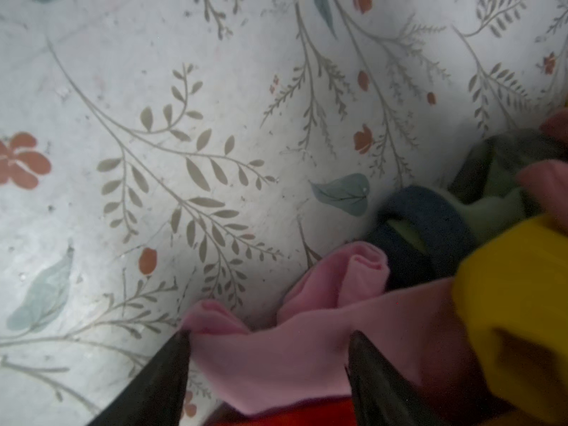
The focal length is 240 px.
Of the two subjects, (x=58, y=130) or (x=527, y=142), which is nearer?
(x=58, y=130)

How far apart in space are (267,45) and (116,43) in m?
0.052

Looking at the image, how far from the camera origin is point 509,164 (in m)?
0.128

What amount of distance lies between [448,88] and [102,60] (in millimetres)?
158

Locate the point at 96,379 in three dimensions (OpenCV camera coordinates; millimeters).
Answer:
(-70, 58, 86)

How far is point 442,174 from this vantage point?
0.141 metres

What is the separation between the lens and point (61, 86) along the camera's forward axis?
0.068 metres

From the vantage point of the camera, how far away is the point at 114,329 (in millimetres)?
86

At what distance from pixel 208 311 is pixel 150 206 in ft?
0.141

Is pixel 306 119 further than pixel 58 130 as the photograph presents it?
Yes

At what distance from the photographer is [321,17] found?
0.320 feet

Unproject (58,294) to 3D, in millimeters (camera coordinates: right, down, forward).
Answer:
(-76, 26, 77)

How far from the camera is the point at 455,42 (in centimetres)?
12.8

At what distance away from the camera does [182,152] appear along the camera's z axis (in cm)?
8.5

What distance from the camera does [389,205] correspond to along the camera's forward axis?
0.117 meters

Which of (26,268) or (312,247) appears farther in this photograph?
(312,247)

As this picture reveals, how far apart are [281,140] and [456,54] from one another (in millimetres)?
109
